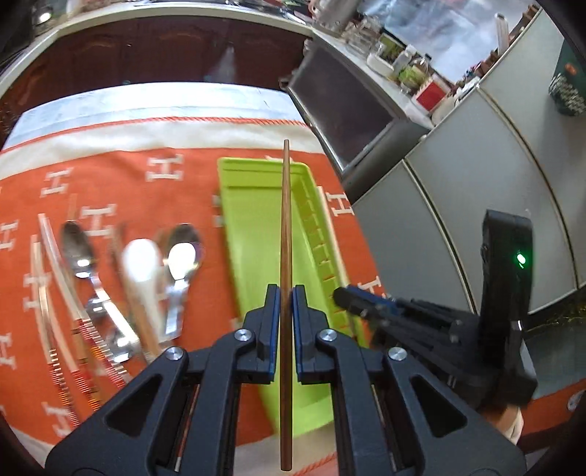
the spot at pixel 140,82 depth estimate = 24.5 inches
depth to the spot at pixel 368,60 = 24.1 inches
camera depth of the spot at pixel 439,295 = 20.4 inches
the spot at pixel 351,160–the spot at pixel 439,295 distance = 20.7 inches
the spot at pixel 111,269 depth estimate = 7.1 inches
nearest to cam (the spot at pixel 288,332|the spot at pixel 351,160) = the spot at pixel 288,332
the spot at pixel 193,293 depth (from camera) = 8.2 inches
